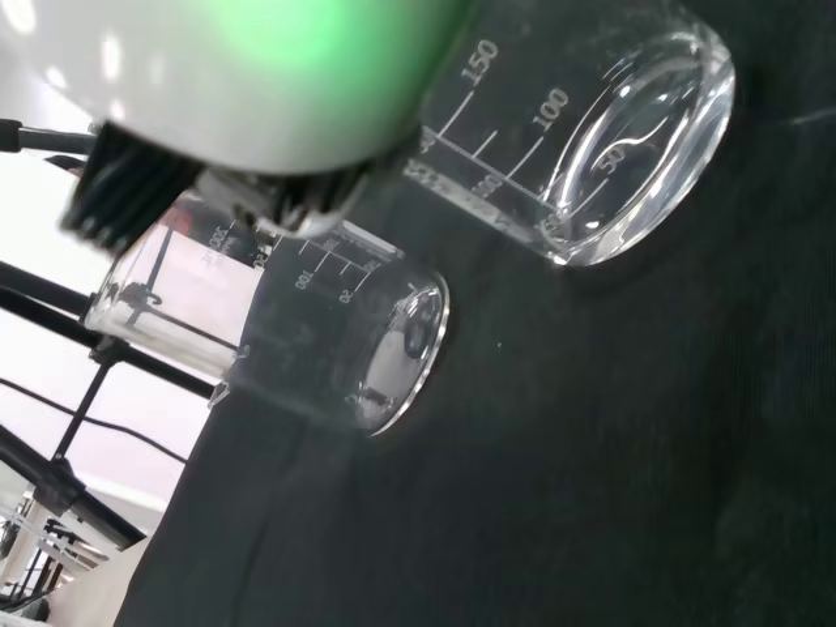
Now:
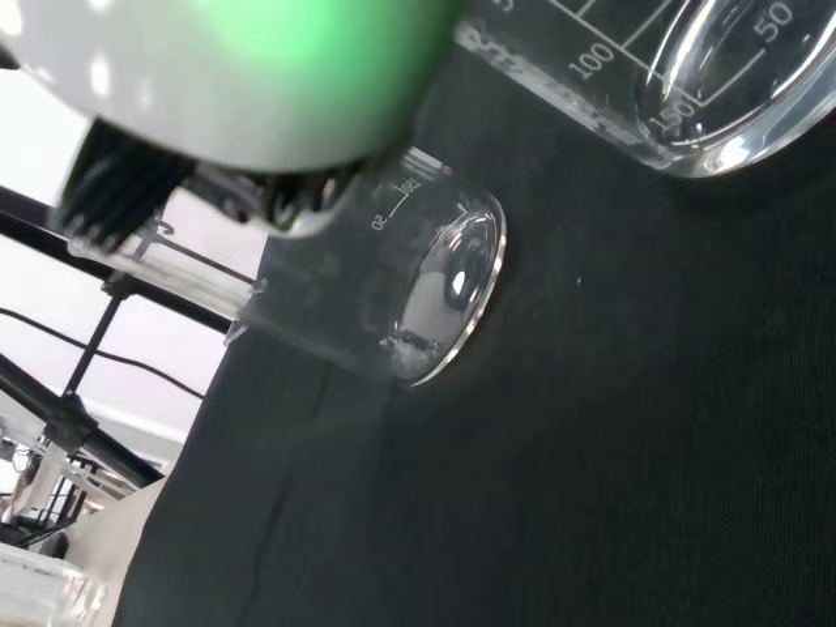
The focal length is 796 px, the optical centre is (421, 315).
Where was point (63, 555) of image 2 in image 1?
[45, 619]
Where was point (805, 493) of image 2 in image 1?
[633, 496]
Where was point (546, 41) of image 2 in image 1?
[455, 171]
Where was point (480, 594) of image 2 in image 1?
[419, 600]
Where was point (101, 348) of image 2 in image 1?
[88, 414]
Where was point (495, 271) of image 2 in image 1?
[439, 337]
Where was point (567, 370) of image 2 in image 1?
[489, 417]
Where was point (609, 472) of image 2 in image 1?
[513, 493]
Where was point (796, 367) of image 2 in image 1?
[633, 408]
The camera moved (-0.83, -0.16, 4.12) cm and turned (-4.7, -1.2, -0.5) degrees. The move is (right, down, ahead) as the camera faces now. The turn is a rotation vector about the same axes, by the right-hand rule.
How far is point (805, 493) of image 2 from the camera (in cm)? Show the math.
Same point in image 1: (633, 496)
Lens distortion: small
Corrected for the turn = (633, 496) rotated by (4.7, 1.2, 0.5) degrees = (646, 431)
Disparity in x = 646 − 805 = -159 px
Pixels from centre = 646 − 421 = 225 px
Depth = (focal length × move right − pixels from centre × move ahead) / disparity = (796 × (-0.83) − 225 × 4.12) / (-159) = (-660.68 − 927) / (-159) = -1587.68 / (-159) = 10.0 cm
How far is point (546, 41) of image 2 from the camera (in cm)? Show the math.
Same point in image 1: (455, 171)
Lens distortion: small
Corrected for the turn = (455, 171) rotated by (4.7, 1.2, 0.5) degrees = (474, 103)
Disparity in x = 474 − 546 = -72 px
Pixels from centre = 474 − 421 = 53 px
Depth = (focal length × move right − pixels from centre × move ahead) / disparity = (796 × (-0.83) − 53 × 4.12) / (-72) = (-660.68 − 218.36) / (-72) = -879.04 / (-72) = 12.2 cm
